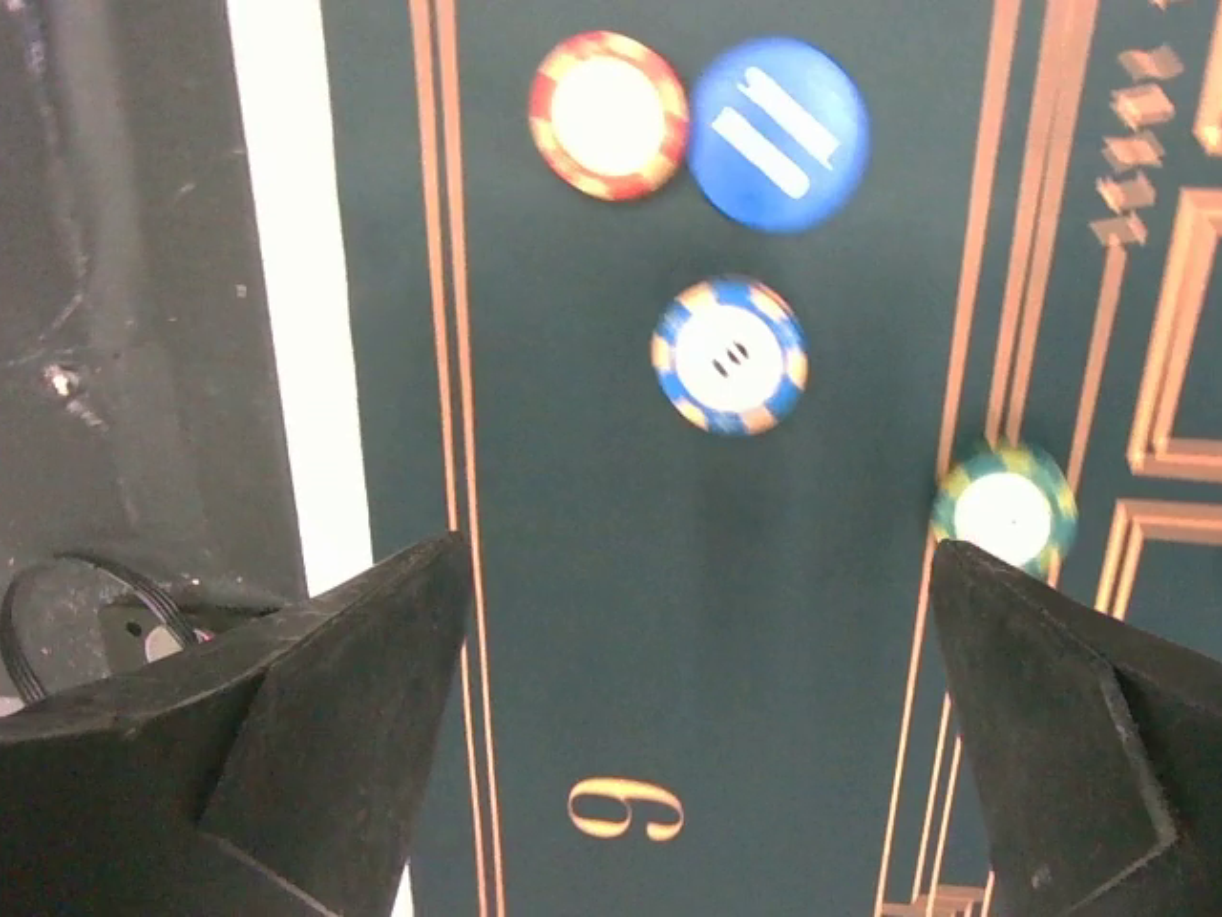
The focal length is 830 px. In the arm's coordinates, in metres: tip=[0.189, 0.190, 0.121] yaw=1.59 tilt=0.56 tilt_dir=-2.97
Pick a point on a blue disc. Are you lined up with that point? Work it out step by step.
Blue disc: pixel (778, 144)
Spot straight below the gripper: (731, 426)
Error right in the picture ≈ 0.010 m
Error up in the picture ≈ 0.074 m
Picture right, in the arm's axes = (cos(yaw), sin(yaw)) = (cos(1.59), sin(1.59)) = (-0.019, 1.000)
Picture up, in the arm's axes = (-sin(yaw), cos(yaw)) = (-1.000, -0.019)
Move = error right × picture right + error up × picture up = 0.010 × (-0.019, 1.000) + 0.074 × (-1.000, -0.019) = (-0.074, 0.009) m
Goal = tip + move = (0.189, 0.190) + (-0.074, 0.009) = (0.115, 0.199) m
Length of the move = √((-0.074)² + 0.009²) = 0.075 m
Lined up (within 0.02 m)? 0.075 ≥ 0.02, so no
